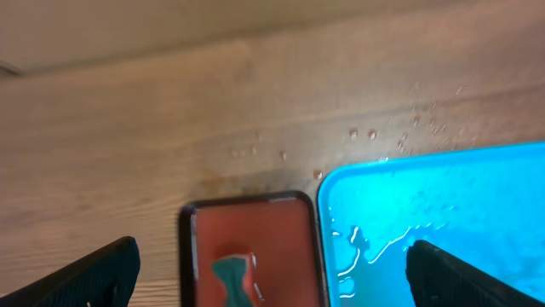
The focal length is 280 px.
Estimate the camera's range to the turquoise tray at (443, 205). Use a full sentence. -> The distance from the camera to the turquoise tray at (443, 205) is 36.9 cm.
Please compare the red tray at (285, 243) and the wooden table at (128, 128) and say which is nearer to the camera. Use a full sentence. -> Looking at the red tray at (285, 243) and the wooden table at (128, 128), the camera sits closer to the red tray.
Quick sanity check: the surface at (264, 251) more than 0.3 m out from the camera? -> Yes.
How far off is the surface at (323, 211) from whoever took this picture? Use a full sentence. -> The distance from the camera to the surface at (323, 211) is 38.4 cm.
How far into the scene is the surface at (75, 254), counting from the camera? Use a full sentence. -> The distance from the camera to the surface at (75, 254) is 43.0 cm.
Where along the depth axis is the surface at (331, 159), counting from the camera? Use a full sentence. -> The estimated depth of the surface at (331, 159) from the camera is 40.6 cm.
